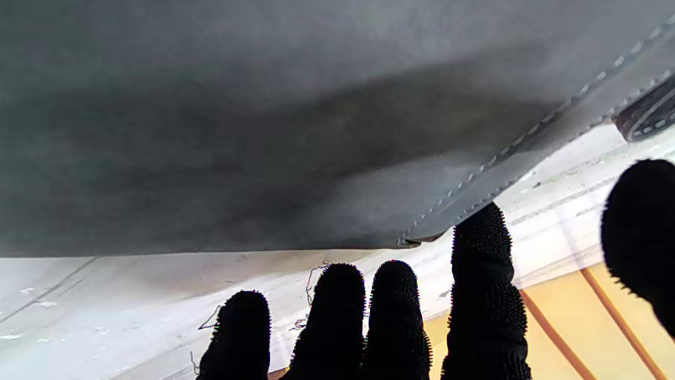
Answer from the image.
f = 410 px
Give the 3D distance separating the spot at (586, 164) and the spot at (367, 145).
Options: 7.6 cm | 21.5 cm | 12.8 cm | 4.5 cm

12.8 cm

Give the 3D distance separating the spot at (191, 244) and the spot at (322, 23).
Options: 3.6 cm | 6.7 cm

6.7 cm

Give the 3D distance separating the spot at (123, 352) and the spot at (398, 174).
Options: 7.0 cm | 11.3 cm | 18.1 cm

18.1 cm

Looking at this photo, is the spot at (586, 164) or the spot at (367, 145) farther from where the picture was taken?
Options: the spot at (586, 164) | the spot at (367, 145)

the spot at (586, 164)

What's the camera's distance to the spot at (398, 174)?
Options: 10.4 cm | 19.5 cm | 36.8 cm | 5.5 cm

10.4 cm

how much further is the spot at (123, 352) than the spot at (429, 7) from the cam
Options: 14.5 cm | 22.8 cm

14.5 cm

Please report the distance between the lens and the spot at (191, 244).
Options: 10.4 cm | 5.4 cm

10.4 cm

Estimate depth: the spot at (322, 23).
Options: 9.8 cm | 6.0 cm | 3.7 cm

6.0 cm

